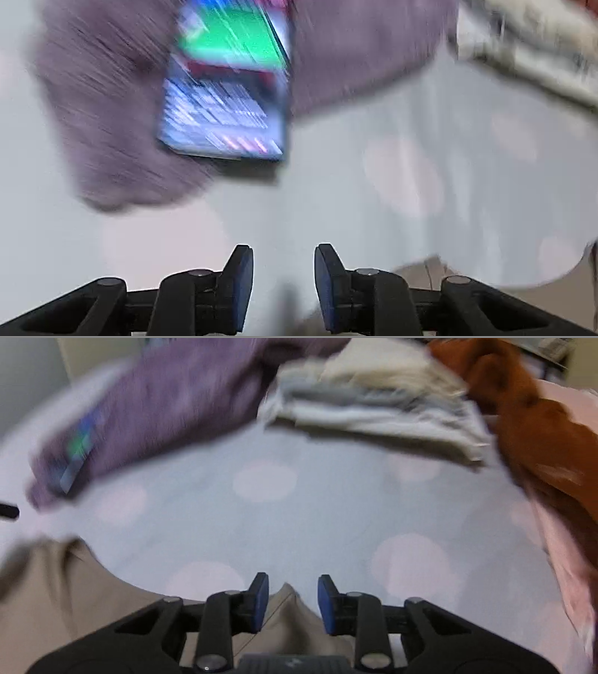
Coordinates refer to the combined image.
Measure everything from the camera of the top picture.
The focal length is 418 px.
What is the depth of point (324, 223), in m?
0.25
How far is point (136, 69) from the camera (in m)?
0.22
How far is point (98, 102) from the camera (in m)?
0.20
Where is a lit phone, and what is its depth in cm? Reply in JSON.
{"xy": [230, 51], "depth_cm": 25.5}
